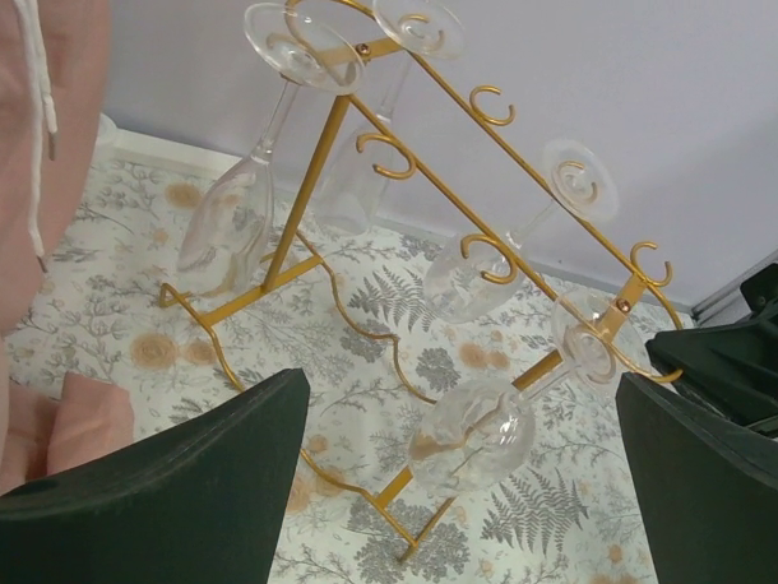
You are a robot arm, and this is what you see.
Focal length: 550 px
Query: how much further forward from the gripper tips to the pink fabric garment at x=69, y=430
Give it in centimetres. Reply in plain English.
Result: For the fingertips to be even with the pink fabric garment at x=69, y=430, the arm must advance 7.8 centimetres.
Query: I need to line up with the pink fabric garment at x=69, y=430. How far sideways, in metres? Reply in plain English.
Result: Measured sideways from the fingers, the position of the pink fabric garment at x=69, y=430 is 0.248 metres left.
